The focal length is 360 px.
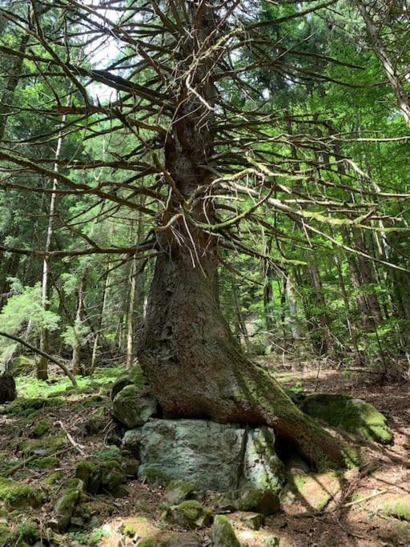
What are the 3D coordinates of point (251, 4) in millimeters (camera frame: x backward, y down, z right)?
(-6863, -5173, 885)

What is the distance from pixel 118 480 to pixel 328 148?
500 cm

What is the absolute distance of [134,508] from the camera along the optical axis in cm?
376

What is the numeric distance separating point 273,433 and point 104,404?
3417mm

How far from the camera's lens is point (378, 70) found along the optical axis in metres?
8.23

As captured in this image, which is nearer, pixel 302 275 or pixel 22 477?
pixel 22 477

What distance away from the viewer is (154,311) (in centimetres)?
508

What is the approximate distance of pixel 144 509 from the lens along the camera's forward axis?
147 inches

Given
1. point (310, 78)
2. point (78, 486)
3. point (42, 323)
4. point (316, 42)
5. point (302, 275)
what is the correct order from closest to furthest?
point (78, 486) → point (310, 78) → point (42, 323) → point (316, 42) → point (302, 275)

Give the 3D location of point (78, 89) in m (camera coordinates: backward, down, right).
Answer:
(-3.33, -1.72, -1.18)

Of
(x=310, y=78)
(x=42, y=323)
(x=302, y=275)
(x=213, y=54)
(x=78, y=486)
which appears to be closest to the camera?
(x=78, y=486)

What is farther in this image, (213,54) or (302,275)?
(302,275)

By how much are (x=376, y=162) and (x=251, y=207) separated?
293 inches

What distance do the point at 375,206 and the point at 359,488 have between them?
3.42 metres

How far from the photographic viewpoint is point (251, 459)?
173 inches

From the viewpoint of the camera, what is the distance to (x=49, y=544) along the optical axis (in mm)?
2932

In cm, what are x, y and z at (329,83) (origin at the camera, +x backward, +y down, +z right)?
(-973, -517, 339)

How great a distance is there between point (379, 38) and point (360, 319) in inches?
303

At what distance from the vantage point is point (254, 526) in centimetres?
353

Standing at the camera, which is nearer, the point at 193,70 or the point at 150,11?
the point at 193,70

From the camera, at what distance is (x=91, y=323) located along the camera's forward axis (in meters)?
16.8

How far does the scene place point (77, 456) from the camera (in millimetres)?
4637

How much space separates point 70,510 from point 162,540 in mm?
907
